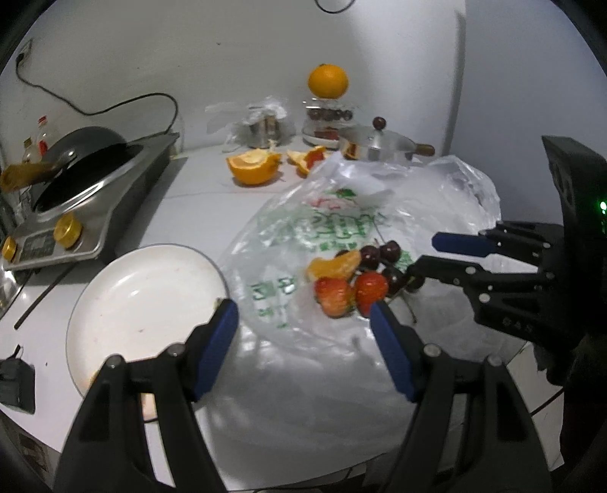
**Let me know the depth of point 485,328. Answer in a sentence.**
The distance from the camera to point 485,328 is 177 millimetres.

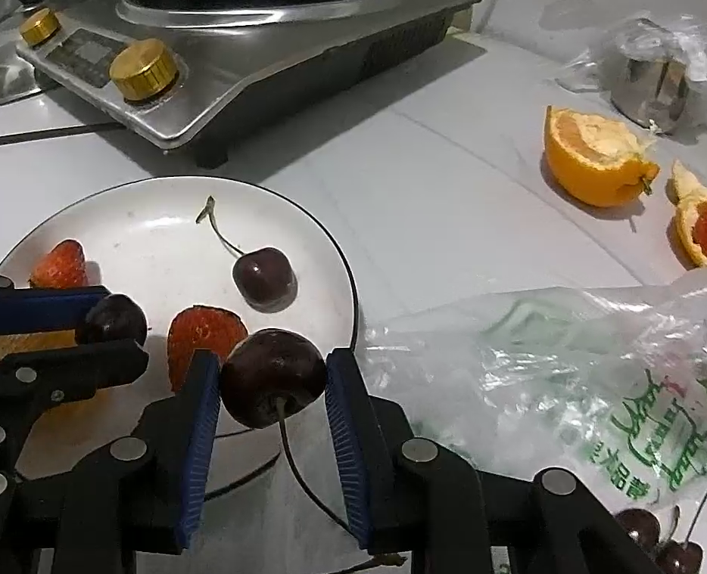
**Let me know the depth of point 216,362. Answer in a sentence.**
The distance from the camera to point 216,362 is 114 millimetres.

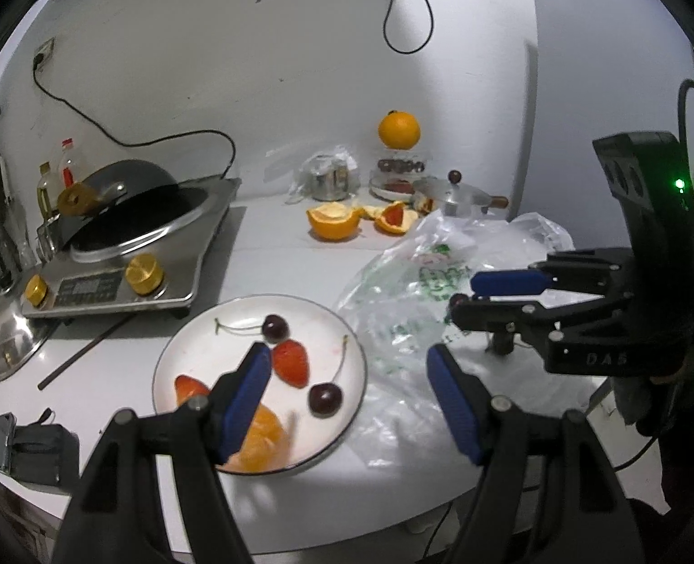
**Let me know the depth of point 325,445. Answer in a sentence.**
The distance from the camera to point 325,445 is 156 millimetres.

